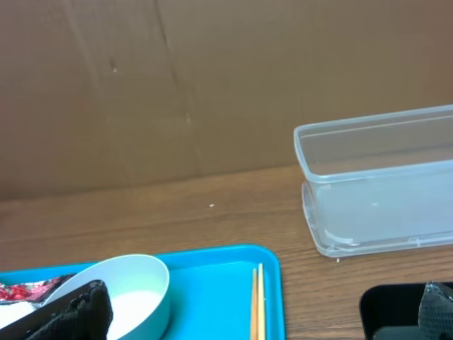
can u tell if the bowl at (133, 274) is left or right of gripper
Left

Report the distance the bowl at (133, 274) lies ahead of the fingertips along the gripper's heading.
~208 millimetres

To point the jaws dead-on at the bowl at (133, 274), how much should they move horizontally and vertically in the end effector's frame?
Left by 144 millimetres, down by 172 millimetres

